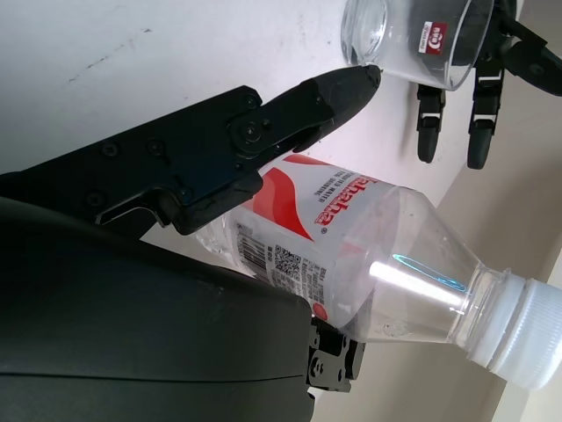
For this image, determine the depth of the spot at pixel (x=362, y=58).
26.6 cm
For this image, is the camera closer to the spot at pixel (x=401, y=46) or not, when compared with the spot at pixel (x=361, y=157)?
yes
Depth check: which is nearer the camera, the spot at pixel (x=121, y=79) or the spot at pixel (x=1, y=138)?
the spot at pixel (x=1, y=138)
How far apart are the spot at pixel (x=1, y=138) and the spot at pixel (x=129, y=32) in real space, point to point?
6.2 cm
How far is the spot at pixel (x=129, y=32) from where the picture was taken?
13.9 cm
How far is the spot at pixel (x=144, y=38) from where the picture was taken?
14.4 cm
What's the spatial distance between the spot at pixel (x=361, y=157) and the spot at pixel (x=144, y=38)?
27.2 cm
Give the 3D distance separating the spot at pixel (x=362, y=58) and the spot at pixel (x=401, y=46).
3.1 cm
